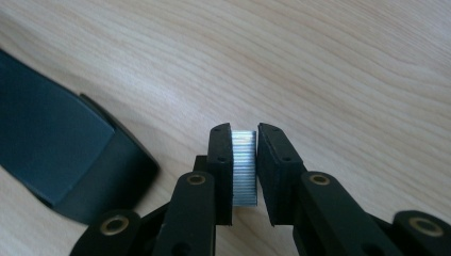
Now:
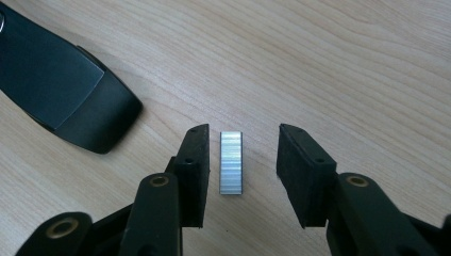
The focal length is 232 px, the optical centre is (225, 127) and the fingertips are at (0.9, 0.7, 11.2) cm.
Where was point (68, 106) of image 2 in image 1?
[71, 173]
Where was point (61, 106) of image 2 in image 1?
[62, 173]
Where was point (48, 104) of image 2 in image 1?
[47, 171]
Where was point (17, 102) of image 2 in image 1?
[13, 173]
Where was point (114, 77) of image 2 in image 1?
[125, 135]
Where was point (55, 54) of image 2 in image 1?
[55, 108]
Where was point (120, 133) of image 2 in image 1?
[134, 199]
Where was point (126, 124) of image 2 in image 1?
[140, 191]
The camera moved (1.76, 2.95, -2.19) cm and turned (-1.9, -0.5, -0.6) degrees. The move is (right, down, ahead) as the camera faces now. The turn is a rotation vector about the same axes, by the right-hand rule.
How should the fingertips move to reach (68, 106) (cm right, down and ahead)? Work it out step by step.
In image 1: (71, 173)
Lens distortion: small
Corrected for the turn = (71, 173) rotated by (1.9, 0.5, 0.6) degrees = (74, 163)
Disparity in y = 163 - 106 = 57 px
Pixels from centre = 163 - 127 = 36 px
Depth = (focal length * move down - pixels from centre * move ahead) / disparity = (232 * 2.95 - 36 * (-2.19)) / 57 = (684.4 - (-78.84)) / 57 = 763.24 / 57 = 13.4 cm
Right of the camera = (x - centre x) * depth / focal length = (68 - 225) * 13.4 / 232 = -9.1 cm
Down from the camera = (y - centre y) * depth / focal length = (106 - 127) * 13.4 / 232 = -1.2 cm
From the fingertips = (right, down, depth) - fingertips = (-9.1, -1.2, 13.4) - (0.9, 0.7, 11.2) = (-10.0, -1.9, 2.2) cm
Is that point where the fingertips would close? no
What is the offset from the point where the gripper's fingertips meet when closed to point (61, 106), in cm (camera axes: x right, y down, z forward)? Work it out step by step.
In image 1: (62, 173)
Lens distortion: small
Corrected for the turn = (62, 173) rotated by (1.9, 0.5, 0.6) degrees = (66, 163)
Disparity in y = 163 - 106 = 57 px
Pixels from centre = 163 - 127 = 36 px
Depth = (focal length * move down - pixels from centre * move ahead) / disparity = (232 * 2.95 - 36 * (-2.19)) / 57 = (684.4 - (-78.84)) / 57 = 763.24 / 57 = 13.4 cm
Right of the camera: about -9.6 cm
Down from the camera: about -1.3 cm
From the fingertips = (right, down, depth) - fingertips = (-9.6, -1.3, 13.4) - (0.9, 0.7, 11.2) = (-10.5, -2.0, 2.2) cm
Is that point where the fingertips would close? no
